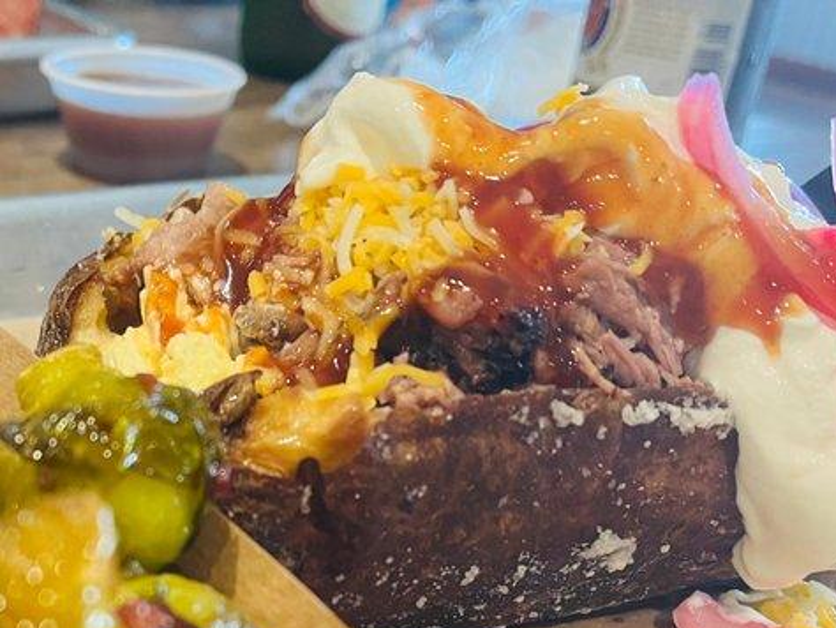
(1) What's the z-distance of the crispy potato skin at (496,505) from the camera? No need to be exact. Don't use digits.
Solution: thirty-one centimetres
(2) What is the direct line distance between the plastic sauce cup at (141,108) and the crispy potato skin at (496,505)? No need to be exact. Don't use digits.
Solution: twenty-six centimetres
